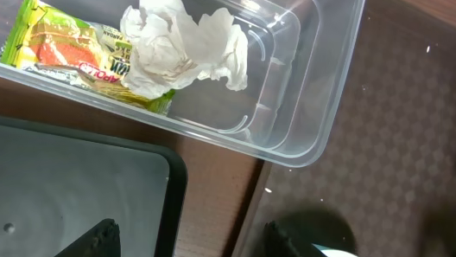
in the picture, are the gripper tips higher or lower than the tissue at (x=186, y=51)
In the picture, the gripper tips appear lower than the tissue at (x=186, y=51).
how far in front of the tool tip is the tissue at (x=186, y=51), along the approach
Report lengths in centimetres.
The tissue at (x=186, y=51): 12.9 centimetres.
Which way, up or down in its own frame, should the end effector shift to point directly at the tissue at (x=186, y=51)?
It's up in the gripper's frame.
